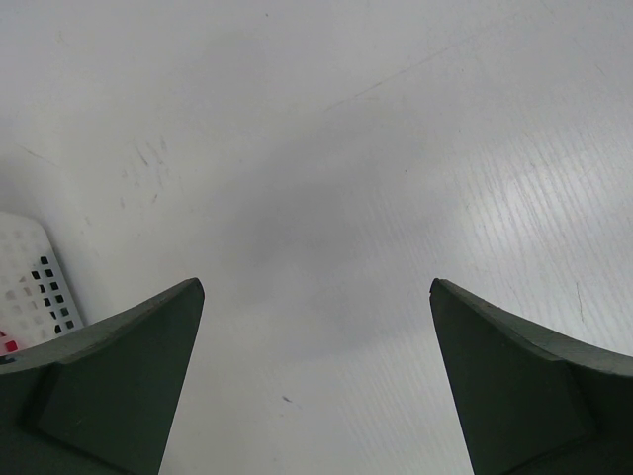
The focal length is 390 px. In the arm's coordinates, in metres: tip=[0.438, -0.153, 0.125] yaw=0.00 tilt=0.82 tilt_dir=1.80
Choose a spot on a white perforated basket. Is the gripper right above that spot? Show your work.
White perforated basket: at (38, 311)
Where the gripper would land: (356, 255)
Gap right in the image ≈ -0.214 m
Gap up in the image ≈ -0.039 m
Image right, in the arm's axes = (cos(yaw), sin(yaw)) = (cos(0.00), sin(0.00)) = (1.000, 0.000)
Image up, in the arm's axes = (-sin(yaw), cos(yaw)) = (0.000, 1.000)
Move = gap right × image right + gap up × image up = -0.214 × (1.000, 0.000) + (-0.039) × (0.000, 1.000) = (-0.214, -0.039) m
Target = tip + move = (0.438, -0.153) + (-0.214, -0.039) = (0.224, -0.192) m
Length of the move = √((-0.214)² + (-0.039)²) = 0.218 m
Lined up (within 0.02 m)? 0.218 ≥ 0.02, so no
